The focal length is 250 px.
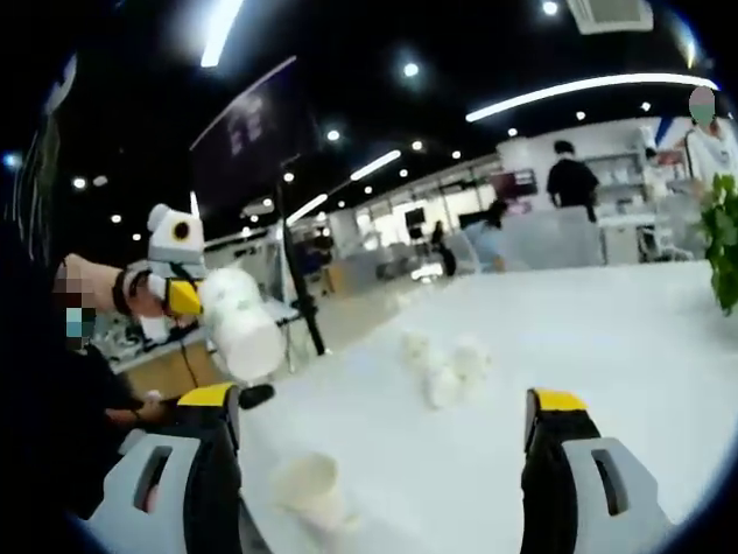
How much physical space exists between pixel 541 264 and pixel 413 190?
4.632 metres

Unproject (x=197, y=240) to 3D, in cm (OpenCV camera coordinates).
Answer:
(-21.6, -4.6, 25.5)

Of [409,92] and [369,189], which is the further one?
[369,189]

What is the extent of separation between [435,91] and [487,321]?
3.330 metres

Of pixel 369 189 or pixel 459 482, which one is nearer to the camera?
pixel 459 482

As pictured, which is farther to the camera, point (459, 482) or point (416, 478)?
point (416, 478)

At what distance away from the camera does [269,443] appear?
13.06 inches

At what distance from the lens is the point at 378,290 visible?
4826 millimetres

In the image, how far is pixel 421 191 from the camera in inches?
201.56

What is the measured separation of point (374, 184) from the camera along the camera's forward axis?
5.196m

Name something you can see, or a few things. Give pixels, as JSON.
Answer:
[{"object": "desk", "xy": [601, 336]}]

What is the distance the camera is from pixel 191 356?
1364mm

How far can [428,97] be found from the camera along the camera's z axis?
270.8cm

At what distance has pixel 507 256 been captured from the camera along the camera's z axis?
1018 mm

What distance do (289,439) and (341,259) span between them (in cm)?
499.2

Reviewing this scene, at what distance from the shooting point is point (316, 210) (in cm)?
519.0

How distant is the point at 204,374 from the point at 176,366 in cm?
23.2

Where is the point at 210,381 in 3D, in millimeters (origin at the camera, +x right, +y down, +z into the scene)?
(-1186, 766, 1444)
